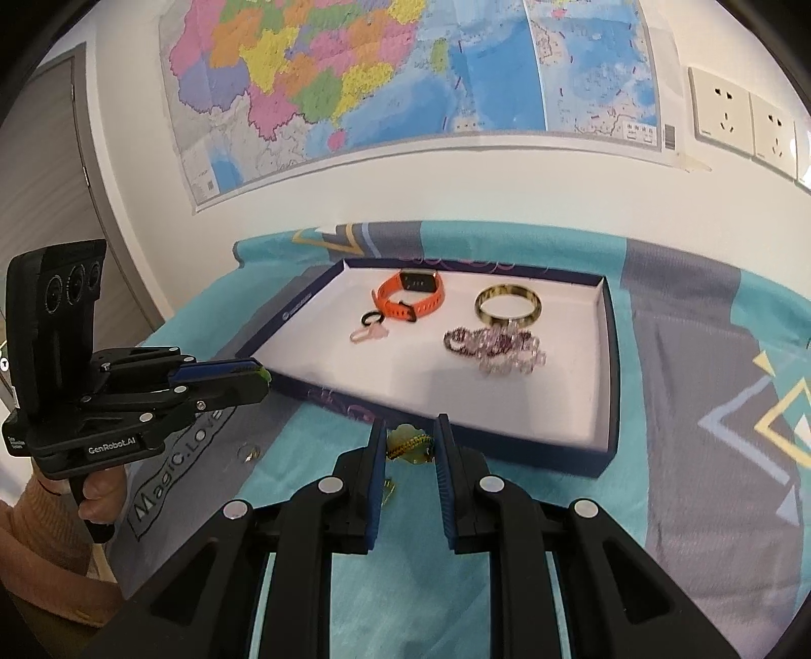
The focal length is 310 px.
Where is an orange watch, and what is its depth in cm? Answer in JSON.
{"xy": [406, 280], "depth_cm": 32.1}
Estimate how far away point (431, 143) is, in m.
0.32
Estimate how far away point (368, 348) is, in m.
0.27
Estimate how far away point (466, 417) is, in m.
0.20
